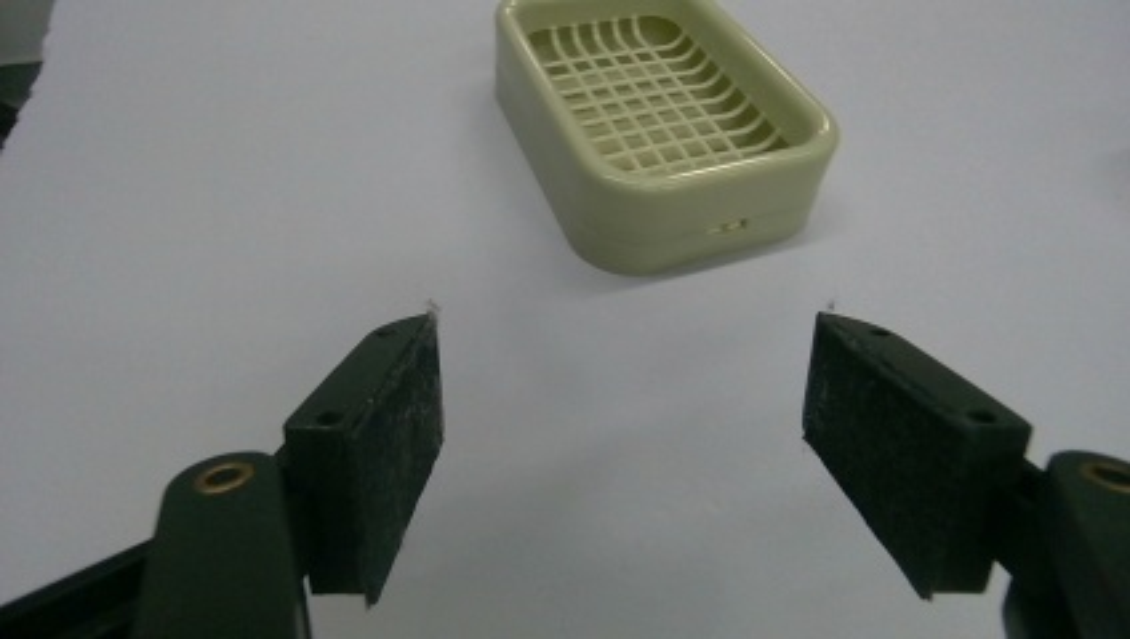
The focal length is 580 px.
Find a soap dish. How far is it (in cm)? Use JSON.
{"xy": [675, 137], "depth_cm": 19.2}
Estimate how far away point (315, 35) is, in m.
0.256
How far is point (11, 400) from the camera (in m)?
0.144
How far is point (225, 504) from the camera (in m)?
0.060
